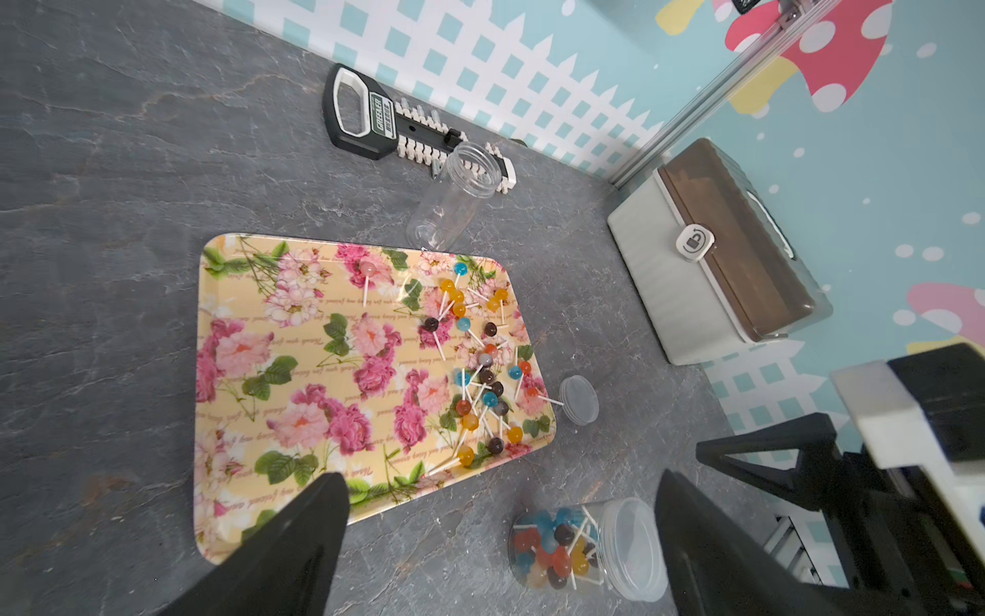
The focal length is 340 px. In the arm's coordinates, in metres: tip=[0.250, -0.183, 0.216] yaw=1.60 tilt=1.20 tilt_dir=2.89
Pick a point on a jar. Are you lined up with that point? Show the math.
Jar: at (583, 548)
Spot straight below the gripper: (321, 540)
Gap right in the picture ~ 0.161 m
Gap up in the picture ~ -0.004 m
Picture right, in the arm's axes = (cos(yaw), sin(yaw)) = (cos(1.60), sin(1.60)) = (-0.029, 1.000)
Picture up, in the arm's axes = (-sin(yaw), cos(yaw)) = (-1.000, -0.029)
Move = gap right * picture right + gap up * picture up = 0.161 * (-0.029, 1.000) + (-0.004) * (-1.000, -0.029) = (-0.001, 0.161) m
Target = tip + move = (0.250, -0.183) + (-0.001, 0.161) = (0.249, -0.022) m
Length of the move = sqrt((-0.001)**2 + 0.161**2) = 0.161 m
Lined up (within 0.02 m)? 0.161 >= 0.02, so no
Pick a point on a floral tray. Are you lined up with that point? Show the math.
Floral tray: at (326, 388)
Spot straight below the gripper: (321, 540)
Gap right in the picture ~ -0.023 m
Gap up in the picture ~ 0.093 m
Picture right, in the arm's axes = (cos(yaw), sin(yaw)) = (cos(1.60), sin(1.60)) = (-0.029, 1.000)
Picture up, in the arm's axes = (-sin(yaw), cos(yaw)) = (-1.000, -0.029)
Move = gap right * picture right + gap up * picture up = -0.023 * (-0.029, 1.000) + 0.093 * (-1.000, -0.029) = (-0.092, -0.026) m
Target = tip + move = (0.250, -0.183) + (-0.092, -0.026) = (0.158, -0.209) m
Length of the move = sqrt((-0.092)**2 + (-0.026)**2) = 0.096 m
Lined up (within 0.02 m)? 0.096 >= 0.02, so no
